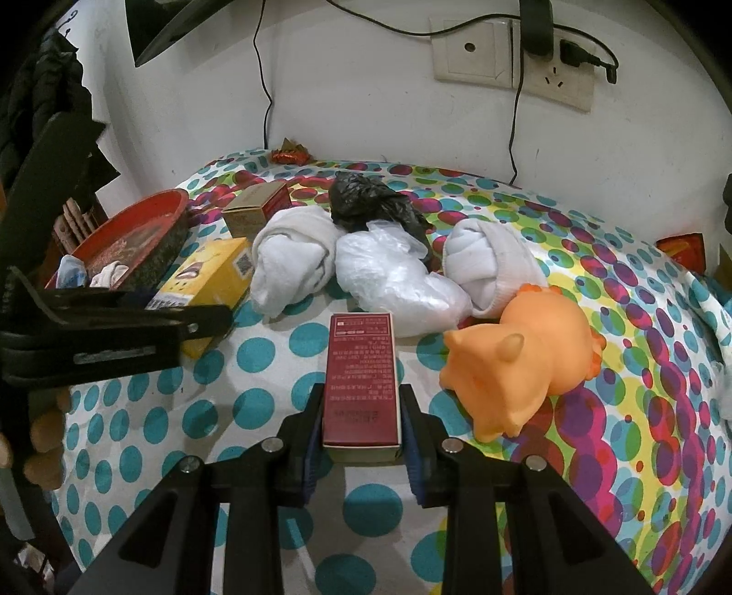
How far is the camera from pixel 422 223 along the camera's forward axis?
0.184m

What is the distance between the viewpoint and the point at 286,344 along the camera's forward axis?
0.160m

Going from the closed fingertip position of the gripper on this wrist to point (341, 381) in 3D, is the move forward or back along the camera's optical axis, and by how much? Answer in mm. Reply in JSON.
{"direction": "back", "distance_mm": 22}

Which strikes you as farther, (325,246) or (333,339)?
(325,246)

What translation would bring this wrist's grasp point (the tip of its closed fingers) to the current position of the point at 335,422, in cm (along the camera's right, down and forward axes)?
(-1.0, 0.2, -3.3)

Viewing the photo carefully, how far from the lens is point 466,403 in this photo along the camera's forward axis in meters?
0.112

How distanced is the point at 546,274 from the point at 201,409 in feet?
0.803

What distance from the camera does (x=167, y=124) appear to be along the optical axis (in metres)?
0.464

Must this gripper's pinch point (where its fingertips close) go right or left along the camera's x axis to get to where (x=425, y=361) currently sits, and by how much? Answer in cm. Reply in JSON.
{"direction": "right", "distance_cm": 3.3}

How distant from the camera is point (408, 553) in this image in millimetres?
83

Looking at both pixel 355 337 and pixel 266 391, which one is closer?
pixel 355 337

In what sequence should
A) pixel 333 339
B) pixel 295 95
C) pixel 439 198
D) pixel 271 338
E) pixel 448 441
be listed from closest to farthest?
1. pixel 448 441
2. pixel 333 339
3. pixel 271 338
4. pixel 439 198
5. pixel 295 95

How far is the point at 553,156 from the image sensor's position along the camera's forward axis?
21.1 cm

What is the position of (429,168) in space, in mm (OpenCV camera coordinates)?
(82, -176, 297)

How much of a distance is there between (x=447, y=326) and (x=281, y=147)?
1.397 feet

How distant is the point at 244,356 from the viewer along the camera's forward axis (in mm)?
157

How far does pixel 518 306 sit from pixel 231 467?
129 millimetres

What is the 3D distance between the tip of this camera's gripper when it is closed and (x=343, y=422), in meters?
0.034

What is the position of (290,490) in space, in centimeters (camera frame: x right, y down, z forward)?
(-1.9, 4.6, 6.2)

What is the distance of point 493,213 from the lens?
22.9cm

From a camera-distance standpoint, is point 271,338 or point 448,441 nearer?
point 448,441

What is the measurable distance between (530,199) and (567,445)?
249mm

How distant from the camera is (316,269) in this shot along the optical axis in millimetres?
156

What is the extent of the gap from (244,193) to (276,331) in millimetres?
133

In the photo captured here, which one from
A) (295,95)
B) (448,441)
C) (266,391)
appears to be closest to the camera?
(448,441)

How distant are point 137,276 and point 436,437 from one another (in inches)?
9.91

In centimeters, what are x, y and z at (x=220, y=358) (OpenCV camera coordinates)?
(-8.7, 2.6, 15.8)
